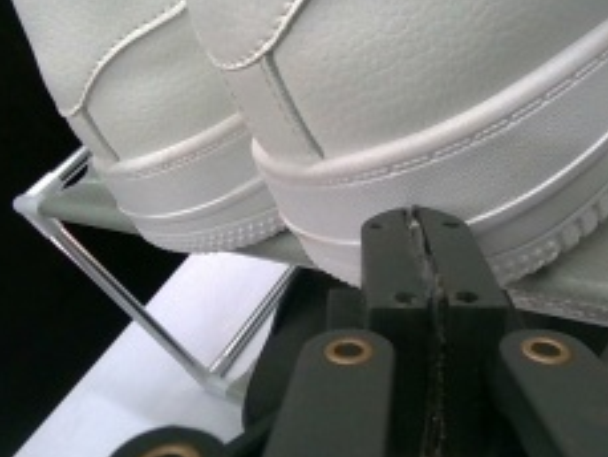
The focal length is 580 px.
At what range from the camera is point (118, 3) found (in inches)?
5.65

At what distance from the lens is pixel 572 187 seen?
0.323 ft

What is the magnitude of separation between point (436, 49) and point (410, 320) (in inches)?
2.26

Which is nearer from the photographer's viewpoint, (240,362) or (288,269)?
(240,362)

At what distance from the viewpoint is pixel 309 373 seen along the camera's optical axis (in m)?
0.067

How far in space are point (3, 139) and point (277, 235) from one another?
1.118 meters

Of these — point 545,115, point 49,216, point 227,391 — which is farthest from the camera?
point 227,391

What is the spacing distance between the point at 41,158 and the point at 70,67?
44.52 inches

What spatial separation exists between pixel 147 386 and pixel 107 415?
1.52 inches

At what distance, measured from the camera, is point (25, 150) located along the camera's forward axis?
1165 millimetres

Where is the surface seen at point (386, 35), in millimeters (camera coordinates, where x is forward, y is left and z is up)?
(92, -13, 31)

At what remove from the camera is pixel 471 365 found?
0.254 feet

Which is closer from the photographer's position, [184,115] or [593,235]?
[593,235]

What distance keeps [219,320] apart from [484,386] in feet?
1.420

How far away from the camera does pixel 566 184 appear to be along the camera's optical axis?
9.7cm

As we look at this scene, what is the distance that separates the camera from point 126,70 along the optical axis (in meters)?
0.152

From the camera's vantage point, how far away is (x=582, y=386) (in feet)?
0.202

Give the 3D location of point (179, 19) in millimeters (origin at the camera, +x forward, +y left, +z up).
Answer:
(145, 30, 52)

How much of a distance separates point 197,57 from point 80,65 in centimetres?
3.0

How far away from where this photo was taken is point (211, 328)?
1.621 ft

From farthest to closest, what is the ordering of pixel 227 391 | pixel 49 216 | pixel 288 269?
pixel 288 269 → pixel 227 391 → pixel 49 216

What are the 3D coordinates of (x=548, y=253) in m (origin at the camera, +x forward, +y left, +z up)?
(0.105, -0.046, -0.005)

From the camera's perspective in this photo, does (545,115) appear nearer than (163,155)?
Yes
